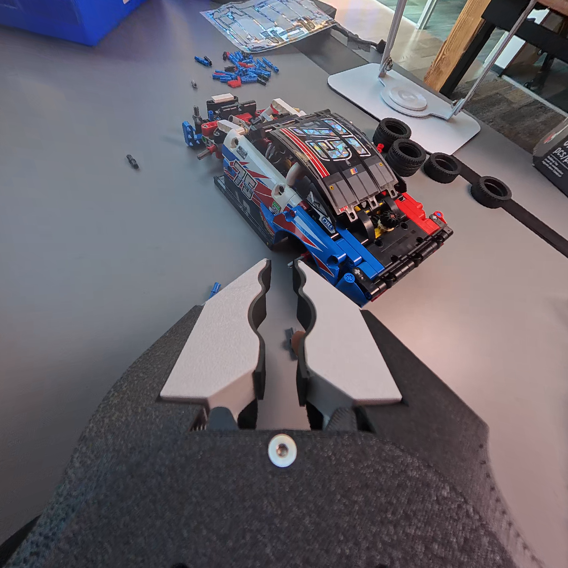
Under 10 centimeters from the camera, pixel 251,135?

No.

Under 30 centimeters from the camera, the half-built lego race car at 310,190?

Yes.

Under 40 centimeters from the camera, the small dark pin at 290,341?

Yes.

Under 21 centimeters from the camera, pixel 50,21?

No.

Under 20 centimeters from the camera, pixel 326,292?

Yes.

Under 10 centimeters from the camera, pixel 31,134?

No.

